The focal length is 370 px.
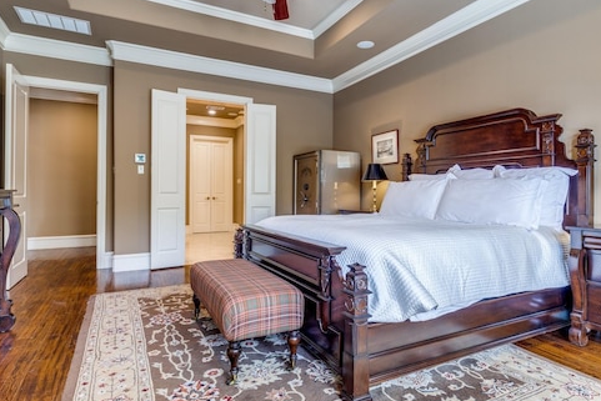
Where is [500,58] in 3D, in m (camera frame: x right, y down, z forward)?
(1.92, -1.37, 3.39)

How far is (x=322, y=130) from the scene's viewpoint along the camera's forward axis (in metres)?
6.12

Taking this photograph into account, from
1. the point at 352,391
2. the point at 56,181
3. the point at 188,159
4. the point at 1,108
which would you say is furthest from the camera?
the point at 188,159

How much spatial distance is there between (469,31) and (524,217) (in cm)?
216

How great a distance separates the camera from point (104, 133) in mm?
4915

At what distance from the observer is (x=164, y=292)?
377 cm

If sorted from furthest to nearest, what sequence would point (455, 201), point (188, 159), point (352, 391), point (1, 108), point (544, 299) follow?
point (188, 159) > point (1, 108) > point (455, 201) > point (544, 299) > point (352, 391)

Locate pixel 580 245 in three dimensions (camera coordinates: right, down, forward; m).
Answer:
(1.86, 0.30, 2.37)

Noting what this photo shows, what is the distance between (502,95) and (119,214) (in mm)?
4627

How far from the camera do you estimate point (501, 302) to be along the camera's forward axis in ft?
7.40

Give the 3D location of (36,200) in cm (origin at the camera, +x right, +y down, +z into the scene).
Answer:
(-470, -1, 678)

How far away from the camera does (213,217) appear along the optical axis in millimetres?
9086

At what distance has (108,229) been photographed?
16.5ft

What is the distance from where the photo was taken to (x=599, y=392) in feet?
5.96

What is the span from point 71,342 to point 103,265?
8.69 feet

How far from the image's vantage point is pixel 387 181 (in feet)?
16.3

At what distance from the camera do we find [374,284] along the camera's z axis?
185cm

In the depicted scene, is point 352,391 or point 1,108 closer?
point 352,391

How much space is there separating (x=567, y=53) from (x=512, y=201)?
1.36m

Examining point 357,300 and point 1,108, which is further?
point 1,108

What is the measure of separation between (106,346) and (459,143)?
3.53 meters

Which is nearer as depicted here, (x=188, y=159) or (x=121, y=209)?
(x=121, y=209)

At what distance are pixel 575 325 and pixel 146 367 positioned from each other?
8.98 feet
